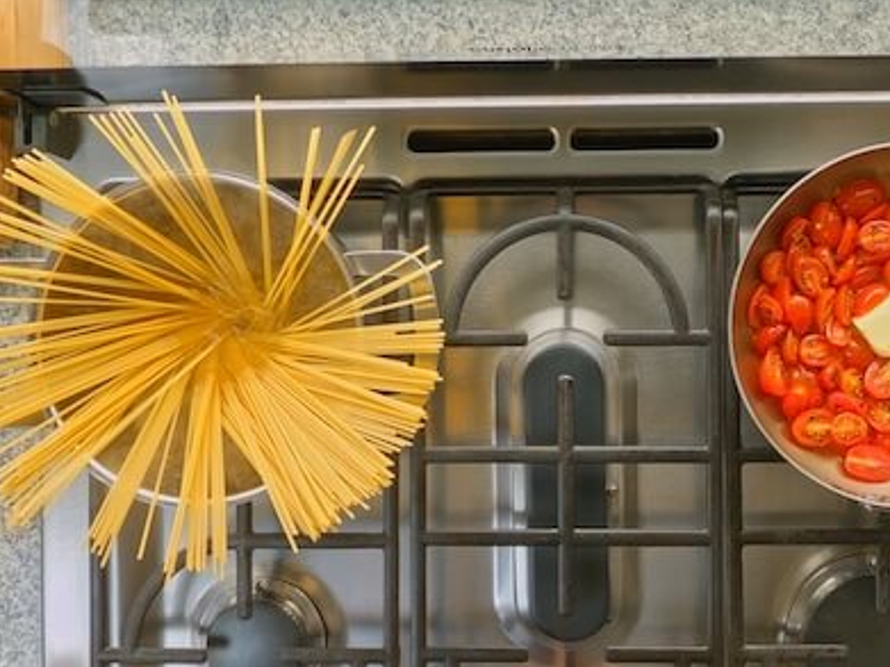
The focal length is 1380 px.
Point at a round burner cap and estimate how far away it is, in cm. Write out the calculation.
Position in the image: (253, 649)
Opposite edges: (208, 656), (306, 640)
Apparent size = √((306 − 208)² + (656 − 640)²) = 99 px
Physical size ≈ 7.1 cm
Depth = focal length × physical size ÷ apparent size = 1380 × 7.1 ÷ 99 = 99.0 cm
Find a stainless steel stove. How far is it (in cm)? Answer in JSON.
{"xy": [583, 533], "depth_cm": 97.8}
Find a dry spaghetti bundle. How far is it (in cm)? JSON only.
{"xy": [194, 342], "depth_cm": 86.3}
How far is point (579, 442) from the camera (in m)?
0.993
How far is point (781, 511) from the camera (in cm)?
103.2
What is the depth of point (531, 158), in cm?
99.9
